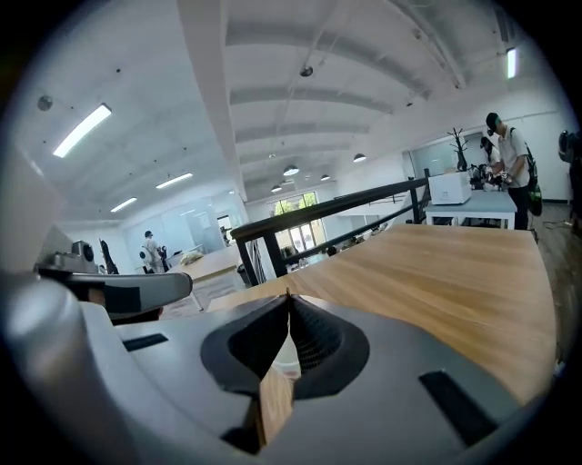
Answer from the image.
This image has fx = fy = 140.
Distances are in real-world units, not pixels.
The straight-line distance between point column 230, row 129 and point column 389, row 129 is 530 centimetres.
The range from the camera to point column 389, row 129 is 356 centimetres.
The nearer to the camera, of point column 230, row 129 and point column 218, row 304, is point column 218, row 304.
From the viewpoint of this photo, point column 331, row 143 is 511 centimetres away.
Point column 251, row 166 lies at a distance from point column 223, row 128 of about 423 centimetres.
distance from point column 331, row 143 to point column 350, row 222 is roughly 404 centimetres
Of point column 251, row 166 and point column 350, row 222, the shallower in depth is point column 251, row 166.
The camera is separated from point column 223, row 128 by 125 centimetres.
